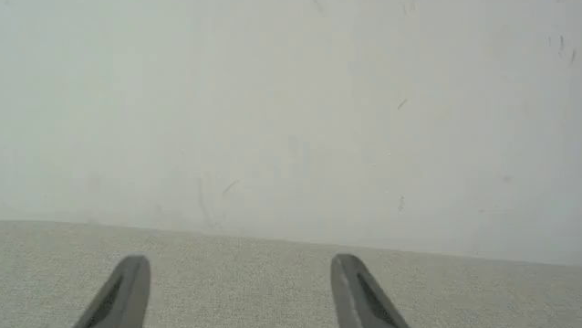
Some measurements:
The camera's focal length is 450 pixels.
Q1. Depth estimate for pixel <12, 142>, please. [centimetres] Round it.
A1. It's roughly 57 cm from the lens.

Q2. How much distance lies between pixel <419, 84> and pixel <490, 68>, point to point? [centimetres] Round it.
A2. Around 8 cm.

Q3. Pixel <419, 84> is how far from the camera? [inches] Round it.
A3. Looks like 22 in.

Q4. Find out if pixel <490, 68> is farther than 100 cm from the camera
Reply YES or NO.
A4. NO.

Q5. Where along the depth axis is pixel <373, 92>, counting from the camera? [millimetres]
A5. Depth: 552 mm.

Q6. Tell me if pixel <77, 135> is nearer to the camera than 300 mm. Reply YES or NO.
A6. NO.

